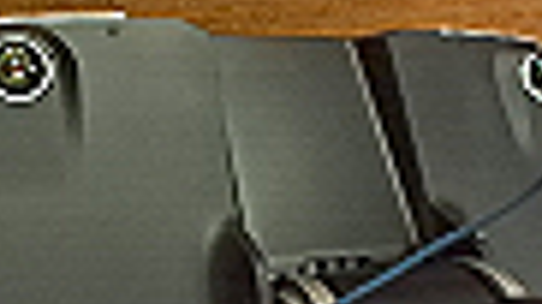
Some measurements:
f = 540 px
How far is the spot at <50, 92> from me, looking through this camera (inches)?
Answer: Roughly 17 inches
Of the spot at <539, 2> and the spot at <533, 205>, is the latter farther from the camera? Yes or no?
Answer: No
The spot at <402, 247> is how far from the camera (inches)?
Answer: Roughly 22 inches
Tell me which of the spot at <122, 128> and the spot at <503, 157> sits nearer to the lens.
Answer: The spot at <122, 128>
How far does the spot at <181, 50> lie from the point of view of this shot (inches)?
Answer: Roughly 19 inches
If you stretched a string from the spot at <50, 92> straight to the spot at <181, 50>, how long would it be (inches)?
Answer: Roughly 5 inches
